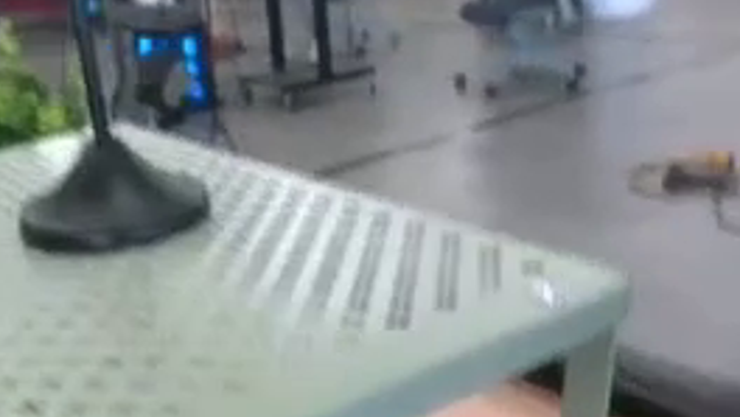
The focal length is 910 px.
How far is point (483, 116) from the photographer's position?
4.671 metres

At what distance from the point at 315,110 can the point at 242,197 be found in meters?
4.733

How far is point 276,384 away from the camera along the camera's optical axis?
206mm

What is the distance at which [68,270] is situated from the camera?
0.287 metres

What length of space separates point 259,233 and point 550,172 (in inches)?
140.30

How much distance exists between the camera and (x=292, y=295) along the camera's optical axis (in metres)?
0.255

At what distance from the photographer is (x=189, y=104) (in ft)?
15.121

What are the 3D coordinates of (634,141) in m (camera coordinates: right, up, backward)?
(1.094, 0.267, -4.081)

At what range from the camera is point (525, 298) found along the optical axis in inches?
9.62

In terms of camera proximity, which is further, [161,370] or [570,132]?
[570,132]

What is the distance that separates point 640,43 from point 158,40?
2.598 metres

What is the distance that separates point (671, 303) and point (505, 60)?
2942 mm

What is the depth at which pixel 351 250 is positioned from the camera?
28.6 centimetres

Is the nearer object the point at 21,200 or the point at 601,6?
the point at 21,200

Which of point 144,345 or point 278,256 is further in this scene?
point 278,256

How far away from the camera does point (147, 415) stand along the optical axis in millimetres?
196

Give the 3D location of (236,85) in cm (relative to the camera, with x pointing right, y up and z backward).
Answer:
(-77.7, 70.3, -536.3)

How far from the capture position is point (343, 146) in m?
4.331

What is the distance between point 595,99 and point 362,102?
1.193m

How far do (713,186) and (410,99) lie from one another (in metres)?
1.924

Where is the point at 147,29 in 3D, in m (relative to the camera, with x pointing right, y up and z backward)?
(-1.185, 0.944, -4.895)

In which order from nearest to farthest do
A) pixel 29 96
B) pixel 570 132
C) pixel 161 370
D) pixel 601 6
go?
pixel 161 370 < pixel 29 96 < pixel 570 132 < pixel 601 6

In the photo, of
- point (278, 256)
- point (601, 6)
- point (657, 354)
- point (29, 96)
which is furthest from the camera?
point (601, 6)
